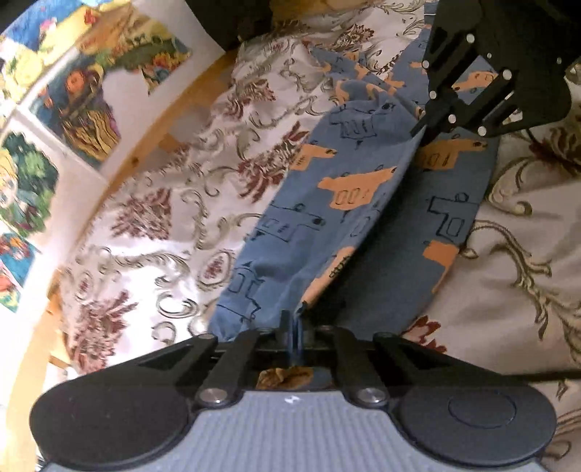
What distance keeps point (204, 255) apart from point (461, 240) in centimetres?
33.3

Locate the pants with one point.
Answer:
(363, 203)

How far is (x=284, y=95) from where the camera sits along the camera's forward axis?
547mm

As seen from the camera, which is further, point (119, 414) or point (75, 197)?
point (75, 197)

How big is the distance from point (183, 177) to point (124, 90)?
481 mm

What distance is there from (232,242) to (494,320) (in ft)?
1.034

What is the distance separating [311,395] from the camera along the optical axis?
0.058 meters

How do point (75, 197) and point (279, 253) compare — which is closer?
point (279, 253)

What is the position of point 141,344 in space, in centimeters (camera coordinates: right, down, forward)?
(-16.3, 10.0, 24.4)

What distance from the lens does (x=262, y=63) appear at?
587 millimetres

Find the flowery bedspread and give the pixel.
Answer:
(153, 203)

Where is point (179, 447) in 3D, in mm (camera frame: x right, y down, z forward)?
(-22, 39, 40)

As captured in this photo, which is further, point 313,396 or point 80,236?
point 80,236

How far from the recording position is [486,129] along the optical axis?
14.2 cm

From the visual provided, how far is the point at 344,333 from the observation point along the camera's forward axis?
0.328 feet

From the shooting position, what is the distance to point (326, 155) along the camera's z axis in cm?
28.6

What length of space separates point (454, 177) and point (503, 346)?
0.452 ft

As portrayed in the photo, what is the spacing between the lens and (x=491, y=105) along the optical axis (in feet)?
0.424

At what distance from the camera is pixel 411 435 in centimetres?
4.3
